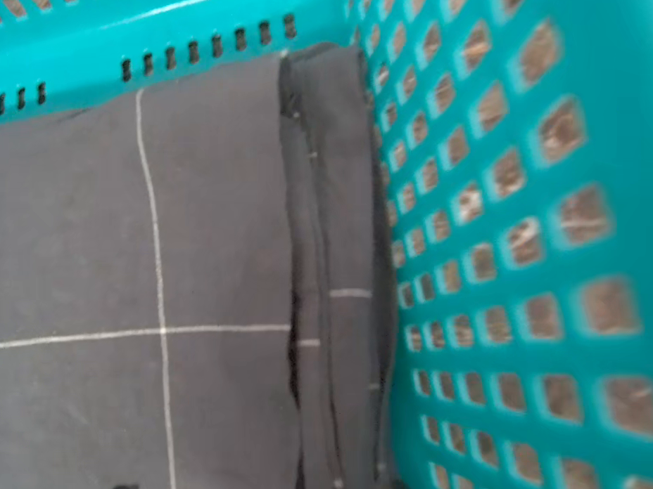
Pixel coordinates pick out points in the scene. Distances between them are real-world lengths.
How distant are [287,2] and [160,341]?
0.408ft

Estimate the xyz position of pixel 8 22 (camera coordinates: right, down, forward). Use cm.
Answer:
(-13.1, -8.5, 17.5)

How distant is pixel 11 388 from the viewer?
5.66 inches

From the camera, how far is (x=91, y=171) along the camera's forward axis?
153mm

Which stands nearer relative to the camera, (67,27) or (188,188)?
(188,188)

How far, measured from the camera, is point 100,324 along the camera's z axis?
0.14 m

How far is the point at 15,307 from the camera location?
14.9cm

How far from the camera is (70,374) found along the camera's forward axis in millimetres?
143

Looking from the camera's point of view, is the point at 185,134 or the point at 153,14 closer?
the point at 185,134

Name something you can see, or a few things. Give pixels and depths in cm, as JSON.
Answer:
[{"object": "folded pillowcase", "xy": [58, 297], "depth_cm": 14.7}]

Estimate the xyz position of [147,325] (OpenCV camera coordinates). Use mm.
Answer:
(-57, 24, 142)

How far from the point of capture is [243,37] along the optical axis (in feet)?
0.58

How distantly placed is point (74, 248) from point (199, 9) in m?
0.10

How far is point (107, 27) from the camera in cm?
18.3

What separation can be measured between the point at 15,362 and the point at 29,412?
0.65 inches

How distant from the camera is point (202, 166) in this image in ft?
0.48
